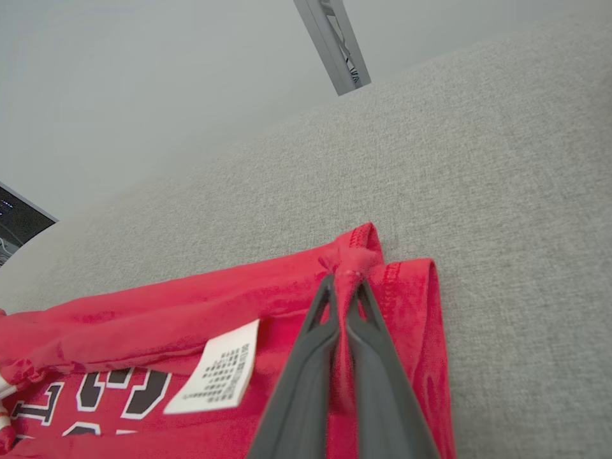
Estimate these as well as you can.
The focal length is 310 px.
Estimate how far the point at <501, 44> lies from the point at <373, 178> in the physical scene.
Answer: Around 162 millimetres
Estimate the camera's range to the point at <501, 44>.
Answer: Around 238 millimetres
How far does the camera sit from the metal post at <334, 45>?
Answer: Around 554 millimetres
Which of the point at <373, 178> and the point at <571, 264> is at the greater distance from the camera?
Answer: The point at <373, 178>
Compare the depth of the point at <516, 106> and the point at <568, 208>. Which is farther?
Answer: The point at <516, 106>
